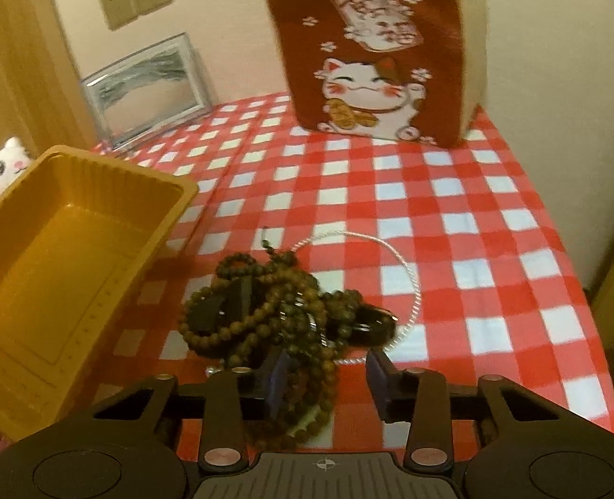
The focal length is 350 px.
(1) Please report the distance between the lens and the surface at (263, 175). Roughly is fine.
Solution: Roughly 41 cm
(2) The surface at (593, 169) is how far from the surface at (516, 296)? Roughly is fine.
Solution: Roughly 68 cm
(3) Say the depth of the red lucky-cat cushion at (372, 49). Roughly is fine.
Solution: Roughly 34 cm
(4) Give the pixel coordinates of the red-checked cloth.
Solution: (420, 190)
